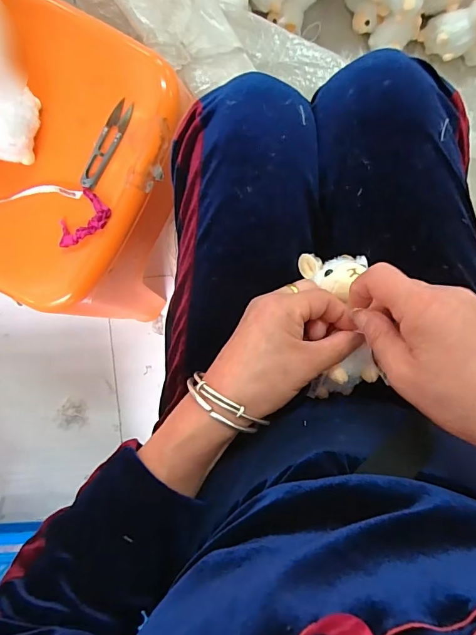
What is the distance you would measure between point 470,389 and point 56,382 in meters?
0.779

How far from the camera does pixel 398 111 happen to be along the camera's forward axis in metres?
0.294

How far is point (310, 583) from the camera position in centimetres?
20.3

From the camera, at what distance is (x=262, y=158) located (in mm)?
307

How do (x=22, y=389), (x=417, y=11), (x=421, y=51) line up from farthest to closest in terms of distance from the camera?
(x=22, y=389) → (x=421, y=51) → (x=417, y=11)

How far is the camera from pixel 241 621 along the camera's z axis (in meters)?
0.188

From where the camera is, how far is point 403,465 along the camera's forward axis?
11.24 inches

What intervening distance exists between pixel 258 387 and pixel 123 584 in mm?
166

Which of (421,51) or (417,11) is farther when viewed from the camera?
(421,51)

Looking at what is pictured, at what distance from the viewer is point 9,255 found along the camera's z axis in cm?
46.8

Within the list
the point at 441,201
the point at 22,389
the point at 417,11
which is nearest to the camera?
the point at 441,201

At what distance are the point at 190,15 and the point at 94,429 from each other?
0.737 meters

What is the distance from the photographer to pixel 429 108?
0.975ft

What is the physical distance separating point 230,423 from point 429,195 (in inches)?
8.85

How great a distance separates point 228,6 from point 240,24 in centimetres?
4.3

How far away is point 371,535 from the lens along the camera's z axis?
22.3cm

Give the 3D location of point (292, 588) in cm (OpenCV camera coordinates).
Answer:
(2.7, 13.5, 19.9)

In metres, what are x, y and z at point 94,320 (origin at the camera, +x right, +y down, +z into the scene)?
(-0.288, 0.006, 0.801)

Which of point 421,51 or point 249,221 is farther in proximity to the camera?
point 421,51

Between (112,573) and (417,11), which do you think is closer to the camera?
(112,573)

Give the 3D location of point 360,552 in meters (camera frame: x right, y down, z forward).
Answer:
(0.067, 0.128, 0.217)

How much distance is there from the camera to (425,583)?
194mm
